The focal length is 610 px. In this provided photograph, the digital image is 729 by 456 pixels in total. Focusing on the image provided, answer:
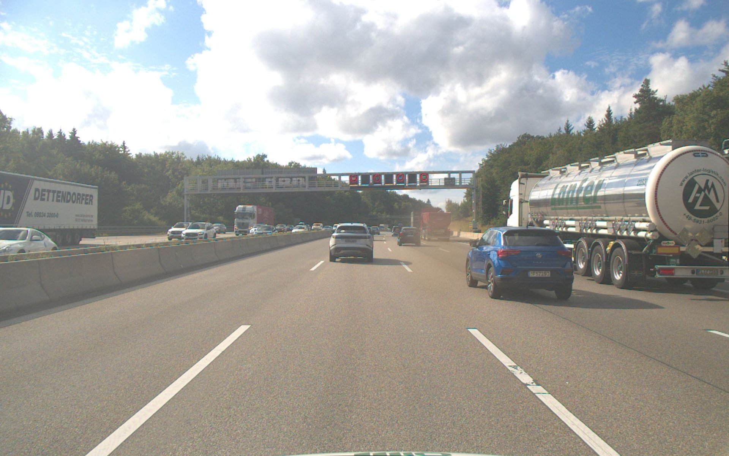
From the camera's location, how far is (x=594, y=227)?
728 inches

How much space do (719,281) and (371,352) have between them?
11.9 m

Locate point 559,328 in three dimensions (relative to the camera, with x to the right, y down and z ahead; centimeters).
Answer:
(291, 153, 947)

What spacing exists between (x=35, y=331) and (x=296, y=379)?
483cm

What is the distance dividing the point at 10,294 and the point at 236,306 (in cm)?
386

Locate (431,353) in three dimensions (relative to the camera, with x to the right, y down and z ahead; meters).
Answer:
(0.75, 1.53, 7.61)

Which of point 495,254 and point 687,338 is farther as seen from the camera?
point 495,254

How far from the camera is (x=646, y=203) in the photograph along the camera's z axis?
15043 millimetres

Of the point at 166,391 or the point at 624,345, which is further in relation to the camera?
the point at 624,345

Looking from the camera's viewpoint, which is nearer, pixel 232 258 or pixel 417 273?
pixel 417 273

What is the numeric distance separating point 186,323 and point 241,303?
7.88 feet

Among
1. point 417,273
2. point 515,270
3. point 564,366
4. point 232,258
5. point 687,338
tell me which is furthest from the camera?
point 232,258

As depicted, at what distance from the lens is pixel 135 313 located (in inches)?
418

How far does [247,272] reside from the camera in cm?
2025

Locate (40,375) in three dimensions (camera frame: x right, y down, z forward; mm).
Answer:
(-3396, 1478, 6311)

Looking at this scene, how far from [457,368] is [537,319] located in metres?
4.11

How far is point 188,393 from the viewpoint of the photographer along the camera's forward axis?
221 inches

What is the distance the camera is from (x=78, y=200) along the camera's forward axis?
41.3 metres

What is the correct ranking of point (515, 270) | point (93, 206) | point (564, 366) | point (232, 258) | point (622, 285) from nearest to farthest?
point (564, 366) < point (515, 270) < point (622, 285) < point (232, 258) < point (93, 206)

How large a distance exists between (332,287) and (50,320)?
23.1ft

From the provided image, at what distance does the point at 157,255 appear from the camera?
18.5 m

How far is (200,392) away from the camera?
5.71 m

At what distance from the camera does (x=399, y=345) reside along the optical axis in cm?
804
